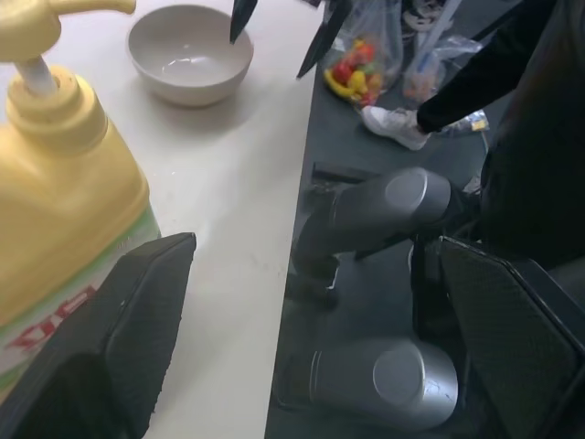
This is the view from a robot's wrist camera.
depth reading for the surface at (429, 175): 0.45 m
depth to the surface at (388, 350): 0.40 m
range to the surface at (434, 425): 0.35 m
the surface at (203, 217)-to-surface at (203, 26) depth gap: 0.06 m
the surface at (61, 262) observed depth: 0.14 m
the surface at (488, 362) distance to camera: 0.08 m
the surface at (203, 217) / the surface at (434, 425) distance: 0.31 m
